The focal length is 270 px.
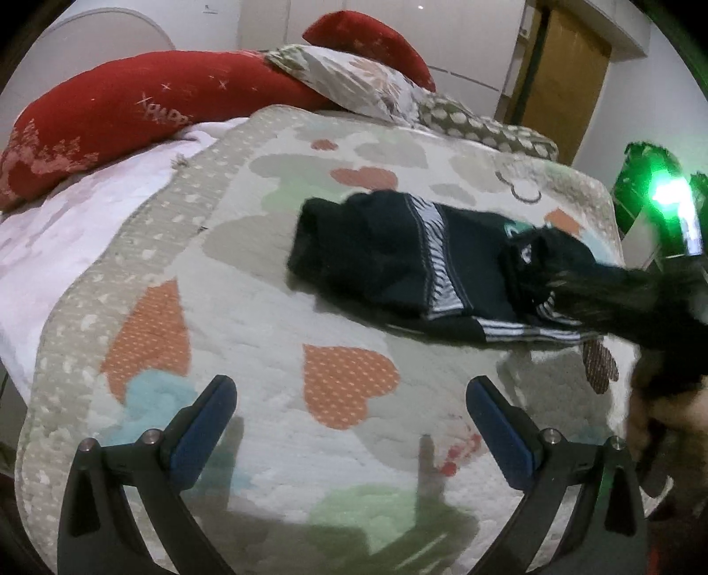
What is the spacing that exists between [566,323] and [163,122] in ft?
2.937

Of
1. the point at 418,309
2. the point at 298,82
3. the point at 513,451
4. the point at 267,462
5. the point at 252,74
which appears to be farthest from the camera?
the point at 298,82

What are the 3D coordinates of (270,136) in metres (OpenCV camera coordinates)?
(-0.125, -0.249, 0.354)

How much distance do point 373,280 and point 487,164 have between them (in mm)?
532

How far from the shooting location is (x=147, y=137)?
1.590ft

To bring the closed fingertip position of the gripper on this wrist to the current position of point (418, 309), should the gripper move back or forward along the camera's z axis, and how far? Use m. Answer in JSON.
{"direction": "forward", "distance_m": 0.030}

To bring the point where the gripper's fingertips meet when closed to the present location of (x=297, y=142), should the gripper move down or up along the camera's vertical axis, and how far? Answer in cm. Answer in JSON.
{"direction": "up", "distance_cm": 25.9}

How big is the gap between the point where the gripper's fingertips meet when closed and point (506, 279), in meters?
0.134

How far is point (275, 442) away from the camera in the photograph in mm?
113

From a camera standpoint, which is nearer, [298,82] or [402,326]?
[402,326]

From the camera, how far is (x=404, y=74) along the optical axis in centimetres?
76.0

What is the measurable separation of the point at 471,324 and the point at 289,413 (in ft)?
0.394

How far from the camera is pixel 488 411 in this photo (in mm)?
83

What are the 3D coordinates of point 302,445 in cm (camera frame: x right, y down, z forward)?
(-2.3, 7.0, 11.5)

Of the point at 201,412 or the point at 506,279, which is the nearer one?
the point at 201,412

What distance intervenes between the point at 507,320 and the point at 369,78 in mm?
864

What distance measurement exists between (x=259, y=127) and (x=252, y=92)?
333 millimetres

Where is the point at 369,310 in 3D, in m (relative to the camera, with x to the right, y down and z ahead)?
(0.011, 0.008, 0.172)

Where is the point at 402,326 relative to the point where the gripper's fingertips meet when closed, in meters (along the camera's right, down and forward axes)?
(0.032, -0.017, 0.035)

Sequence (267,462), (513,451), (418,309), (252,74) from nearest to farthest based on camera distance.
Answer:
1. (513,451)
2. (267,462)
3. (418,309)
4. (252,74)

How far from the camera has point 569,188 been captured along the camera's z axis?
0.482 meters

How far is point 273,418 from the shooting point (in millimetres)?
121

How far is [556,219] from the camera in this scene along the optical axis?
334 millimetres

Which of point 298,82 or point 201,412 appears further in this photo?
point 298,82

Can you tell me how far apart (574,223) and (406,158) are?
0.327m

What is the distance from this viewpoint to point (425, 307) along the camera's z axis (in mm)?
159

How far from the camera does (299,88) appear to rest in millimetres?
623
